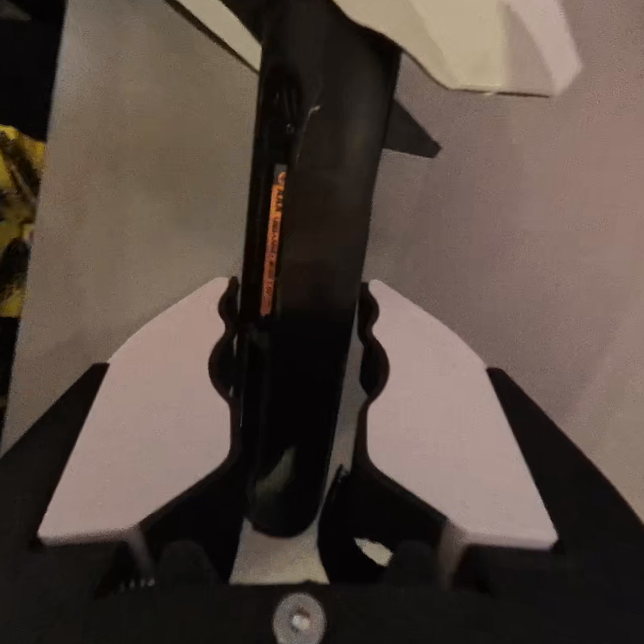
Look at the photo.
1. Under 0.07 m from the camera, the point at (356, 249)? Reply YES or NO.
NO
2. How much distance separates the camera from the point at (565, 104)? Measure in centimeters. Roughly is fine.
About 18 cm.
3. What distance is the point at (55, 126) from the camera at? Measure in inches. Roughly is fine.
11 in.
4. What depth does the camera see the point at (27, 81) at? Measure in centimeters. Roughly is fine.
Depth: 33 cm.
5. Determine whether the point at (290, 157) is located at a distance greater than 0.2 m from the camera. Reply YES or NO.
NO
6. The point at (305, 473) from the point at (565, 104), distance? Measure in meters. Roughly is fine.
Around 0.17 m, point to point.
